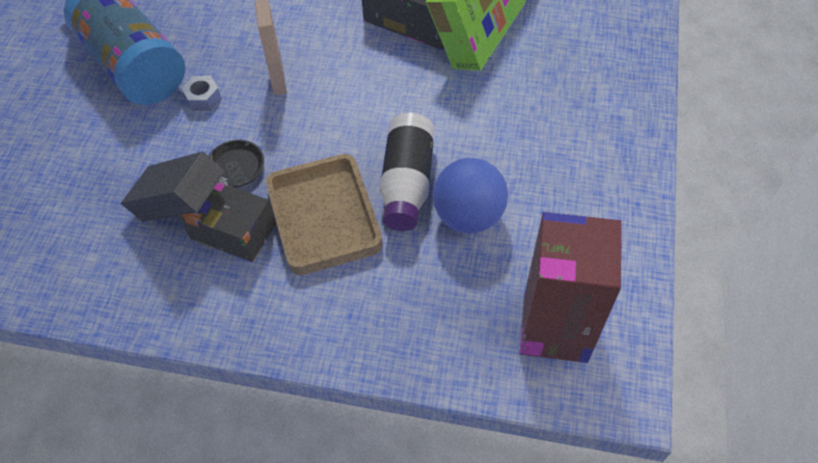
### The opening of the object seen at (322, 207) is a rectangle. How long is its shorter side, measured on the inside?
3.0 inches

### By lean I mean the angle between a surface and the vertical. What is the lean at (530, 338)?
0 deg

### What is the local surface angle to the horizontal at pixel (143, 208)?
90 deg

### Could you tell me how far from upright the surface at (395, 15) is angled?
0 deg

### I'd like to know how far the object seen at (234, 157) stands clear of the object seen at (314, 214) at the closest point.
0.5 inches

